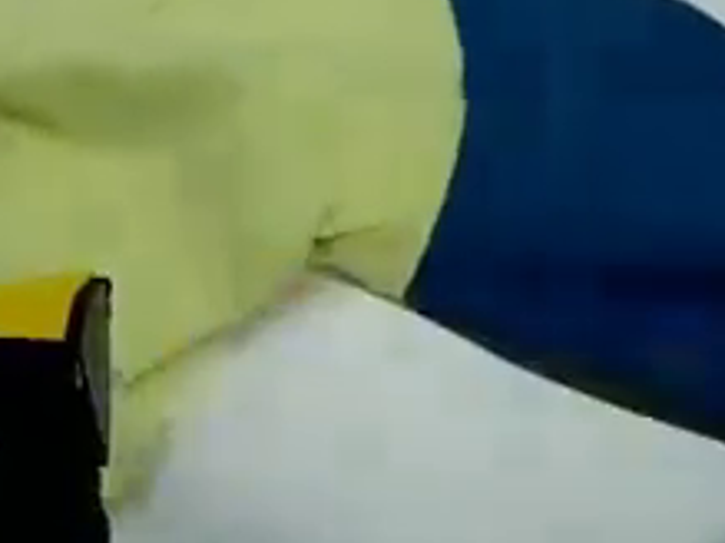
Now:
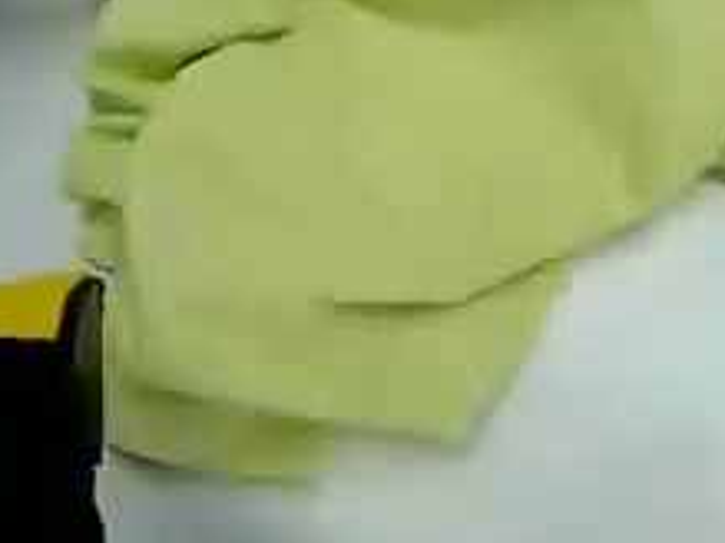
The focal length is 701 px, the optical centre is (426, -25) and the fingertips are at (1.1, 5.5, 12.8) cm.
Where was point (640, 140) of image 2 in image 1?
[250, 243]
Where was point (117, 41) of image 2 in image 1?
out of view
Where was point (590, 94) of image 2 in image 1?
[216, 198]
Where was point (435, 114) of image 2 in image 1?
[88, 227]
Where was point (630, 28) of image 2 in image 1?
[261, 127]
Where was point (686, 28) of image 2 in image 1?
[314, 121]
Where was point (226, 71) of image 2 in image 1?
out of view
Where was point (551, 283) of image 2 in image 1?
[167, 386]
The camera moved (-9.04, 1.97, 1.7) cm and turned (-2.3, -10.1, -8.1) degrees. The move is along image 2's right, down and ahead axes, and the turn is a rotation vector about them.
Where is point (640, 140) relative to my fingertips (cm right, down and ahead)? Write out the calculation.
In image 1: (250, 243)
Lens distortion: too large to triangulate
Depth ≈ 19.0 cm
Right of the camera ≈ 6.1 cm
Down from the camera ≈ 4.7 cm
From the fingertips = (right, down, depth) − fingertips = (6.1, 4.7, 19.0) − (1.1, 5.5, 12.8) = (5.0, -0.8, 6.2) cm
Is that point where the fingertips would close? no
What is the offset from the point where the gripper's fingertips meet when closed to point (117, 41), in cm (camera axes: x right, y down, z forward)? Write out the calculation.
In image 1: out of view, so can't triangulate
Depth ≈ 22.3 cm
Right of the camera ≈ -10.6 cm
Down from the camera ≈ 2.3 cm
From the fingertips = (right, down, depth) − fingertips = (-10.6, 2.3, 22.3) − (1.1, 5.5, 12.8) = (-11.7, -3.2, 9.5) cm
Is that point where the fingertips would close? no
